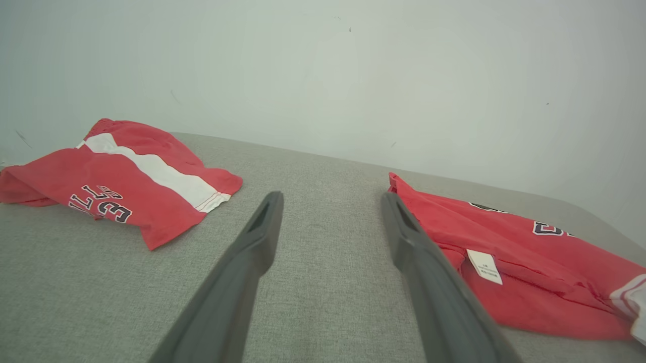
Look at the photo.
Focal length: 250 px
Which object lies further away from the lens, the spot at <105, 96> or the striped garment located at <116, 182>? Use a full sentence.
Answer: Seen from the camera, of the spot at <105, 96> and the striped garment located at <116, 182> the further one is the spot at <105, 96>.
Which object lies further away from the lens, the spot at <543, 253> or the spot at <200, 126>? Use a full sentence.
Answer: Between the spot at <543, 253> and the spot at <200, 126>, the one lying at greater depth is the spot at <200, 126>.
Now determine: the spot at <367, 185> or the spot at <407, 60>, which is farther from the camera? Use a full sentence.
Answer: Comparing the spot at <407, 60> and the spot at <367, 185>, the more distant object is the spot at <407, 60>.
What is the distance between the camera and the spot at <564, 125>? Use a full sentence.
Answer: As far as I can tell, the spot at <564, 125> is 666 mm from the camera.
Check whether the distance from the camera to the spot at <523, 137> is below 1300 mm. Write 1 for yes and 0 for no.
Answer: 1
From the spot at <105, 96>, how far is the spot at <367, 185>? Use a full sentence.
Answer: From the spot at <105, 96> to the spot at <367, 185> it is 701 mm.
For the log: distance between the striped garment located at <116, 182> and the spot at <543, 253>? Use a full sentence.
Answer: The striped garment located at <116, 182> and the spot at <543, 253> sit about 513 mm from each other.
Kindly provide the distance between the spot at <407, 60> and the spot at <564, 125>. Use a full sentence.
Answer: From the spot at <407, 60> to the spot at <564, 125> it is 514 mm.
